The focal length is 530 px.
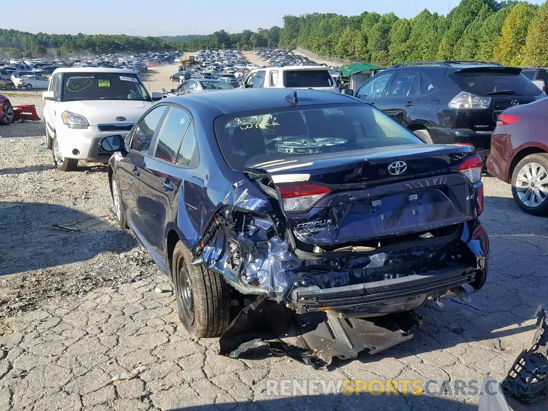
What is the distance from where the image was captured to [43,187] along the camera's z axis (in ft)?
27.8

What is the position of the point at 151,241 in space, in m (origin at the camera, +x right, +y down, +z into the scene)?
(-1.03, 0.30, 4.47)

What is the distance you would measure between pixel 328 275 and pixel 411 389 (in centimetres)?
84

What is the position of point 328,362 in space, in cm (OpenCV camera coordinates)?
(34, 96, 327)

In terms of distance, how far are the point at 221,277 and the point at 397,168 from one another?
1.29 meters

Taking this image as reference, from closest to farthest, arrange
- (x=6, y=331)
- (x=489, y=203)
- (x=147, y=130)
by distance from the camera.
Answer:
(x=6, y=331) < (x=147, y=130) < (x=489, y=203)

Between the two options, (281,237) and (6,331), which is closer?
(281,237)

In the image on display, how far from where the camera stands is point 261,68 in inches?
623

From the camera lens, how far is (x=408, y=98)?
9133 millimetres

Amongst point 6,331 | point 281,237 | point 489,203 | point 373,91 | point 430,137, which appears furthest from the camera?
point 373,91

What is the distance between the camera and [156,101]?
33.9 ft

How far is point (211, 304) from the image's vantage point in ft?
11.3

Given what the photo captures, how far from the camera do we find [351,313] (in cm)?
309

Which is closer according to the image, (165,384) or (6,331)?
(165,384)

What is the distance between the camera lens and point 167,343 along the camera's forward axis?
12.2 feet

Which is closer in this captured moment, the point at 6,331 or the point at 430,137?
the point at 6,331

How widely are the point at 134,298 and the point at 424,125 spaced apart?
601 centimetres

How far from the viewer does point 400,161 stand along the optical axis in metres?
3.15

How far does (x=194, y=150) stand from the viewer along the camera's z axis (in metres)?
3.74

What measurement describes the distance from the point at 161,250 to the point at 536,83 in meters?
11.9

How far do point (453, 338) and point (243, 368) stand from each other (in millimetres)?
1476

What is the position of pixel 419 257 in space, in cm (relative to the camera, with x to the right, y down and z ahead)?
(88, 32, 324)

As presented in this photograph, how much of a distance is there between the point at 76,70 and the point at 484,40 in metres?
45.0
